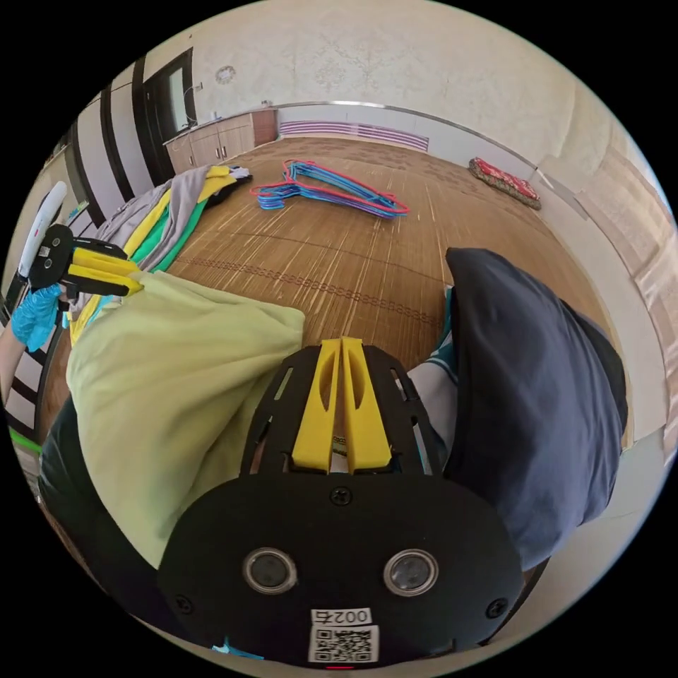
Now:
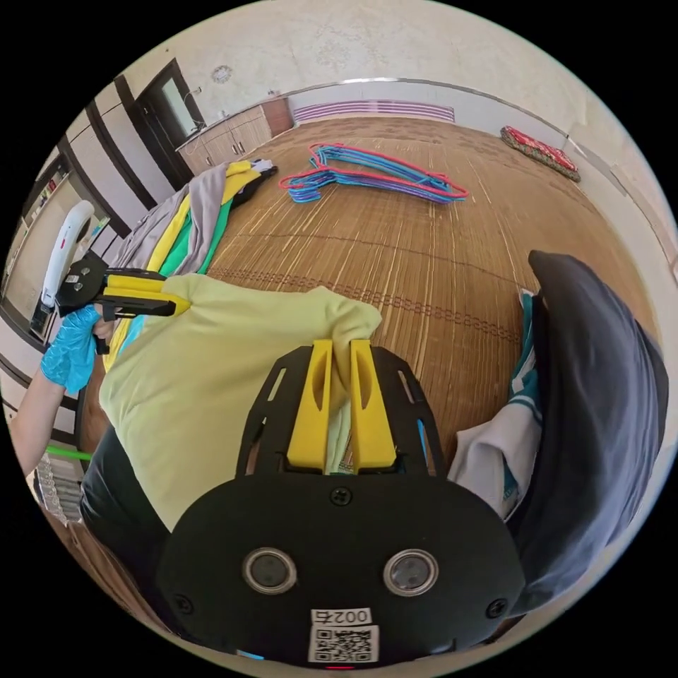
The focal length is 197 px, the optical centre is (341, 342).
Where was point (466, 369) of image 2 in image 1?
[387, 342]
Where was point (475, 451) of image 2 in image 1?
hidden
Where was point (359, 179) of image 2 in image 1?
[320, 194]
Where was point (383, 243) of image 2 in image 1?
[328, 245]
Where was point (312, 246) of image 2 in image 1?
[269, 244]
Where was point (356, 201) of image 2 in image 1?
[313, 212]
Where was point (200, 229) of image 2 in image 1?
[174, 222]
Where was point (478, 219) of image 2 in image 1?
[418, 232]
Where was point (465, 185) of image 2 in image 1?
[413, 204]
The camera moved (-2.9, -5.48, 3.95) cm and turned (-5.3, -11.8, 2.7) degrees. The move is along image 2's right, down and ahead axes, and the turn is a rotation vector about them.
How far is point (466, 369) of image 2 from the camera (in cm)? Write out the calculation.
Match in image 1: (387, 342)
Lens distortion: too large to triangulate
Estimated depth ~ 18.9 cm
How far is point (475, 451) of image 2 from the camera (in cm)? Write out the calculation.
Match in image 1: hidden, so can't triangulate
Estimated depth ~ 12.4 cm
